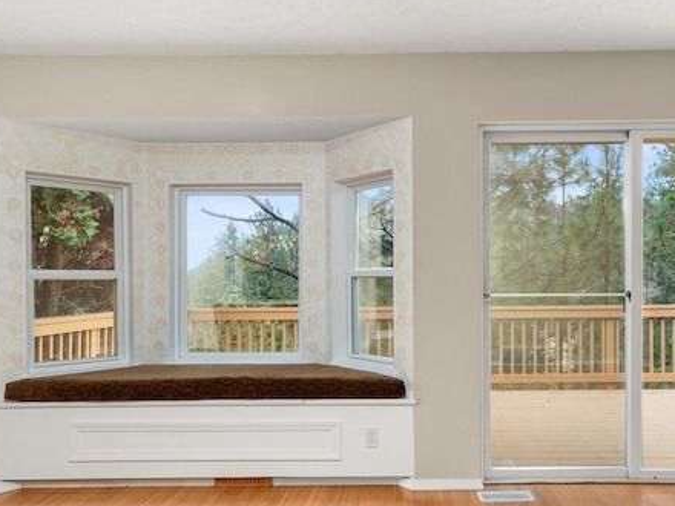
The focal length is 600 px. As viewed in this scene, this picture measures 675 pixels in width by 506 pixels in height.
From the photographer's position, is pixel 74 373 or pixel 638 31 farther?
pixel 74 373

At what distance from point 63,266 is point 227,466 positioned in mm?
1683

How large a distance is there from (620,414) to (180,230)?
3080mm

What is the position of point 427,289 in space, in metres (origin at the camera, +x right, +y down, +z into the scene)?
(0.51, 0.20, 3.33)

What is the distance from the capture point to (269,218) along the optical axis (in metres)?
4.20

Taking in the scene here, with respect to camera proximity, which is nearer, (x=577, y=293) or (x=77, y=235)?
(x=577, y=293)

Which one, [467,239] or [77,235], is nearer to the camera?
[467,239]

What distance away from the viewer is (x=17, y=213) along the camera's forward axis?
368 cm

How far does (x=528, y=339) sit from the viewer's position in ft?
11.1

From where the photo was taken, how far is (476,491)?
3.20 metres

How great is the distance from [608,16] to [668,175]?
102 centimetres

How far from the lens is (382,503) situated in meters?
3.09

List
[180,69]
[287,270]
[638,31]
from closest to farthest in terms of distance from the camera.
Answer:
[638,31]
[180,69]
[287,270]

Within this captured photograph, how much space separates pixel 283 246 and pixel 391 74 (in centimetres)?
141

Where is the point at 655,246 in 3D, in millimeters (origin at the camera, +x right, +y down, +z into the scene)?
(1835, -42, 3285)

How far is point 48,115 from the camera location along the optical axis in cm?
360

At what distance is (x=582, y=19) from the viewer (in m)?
2.88

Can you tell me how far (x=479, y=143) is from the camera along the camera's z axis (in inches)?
132

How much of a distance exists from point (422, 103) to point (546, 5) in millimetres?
858

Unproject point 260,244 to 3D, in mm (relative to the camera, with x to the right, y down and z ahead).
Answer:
(-527, -54, 4206)

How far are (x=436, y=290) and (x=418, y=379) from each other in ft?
1.69

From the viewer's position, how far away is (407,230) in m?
3.40

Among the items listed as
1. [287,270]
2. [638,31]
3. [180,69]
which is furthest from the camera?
[287,270]
